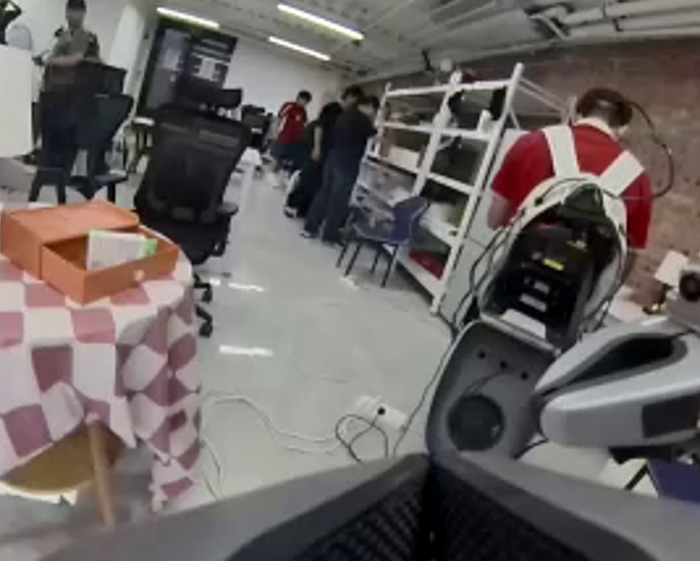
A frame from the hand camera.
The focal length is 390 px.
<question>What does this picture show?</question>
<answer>It shows a busy indoor workspace with several people, office chairs, white metal shelves and a table covered by a checked cloth, seen past parts of a robot or gripper.</answer>
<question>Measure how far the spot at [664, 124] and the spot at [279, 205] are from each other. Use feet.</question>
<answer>14.1 ft</answer>
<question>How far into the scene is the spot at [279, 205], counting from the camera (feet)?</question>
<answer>16.8 ft</answer>
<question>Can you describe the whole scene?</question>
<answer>A bright room with a glossy pale floor, ceiling lights and a brick wall holds several people, some standing near white metal shelves. On the left, an open orange box sits on a round table with a checked cloth, near a black office chair. On the right, a person in a red shirt wears white straps and a backpack-like device with cables, and grey mechanical parts fill the foreground.</answer>
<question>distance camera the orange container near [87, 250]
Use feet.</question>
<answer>2.3 ft</answer>
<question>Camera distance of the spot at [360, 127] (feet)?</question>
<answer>12.2 ft</answer>
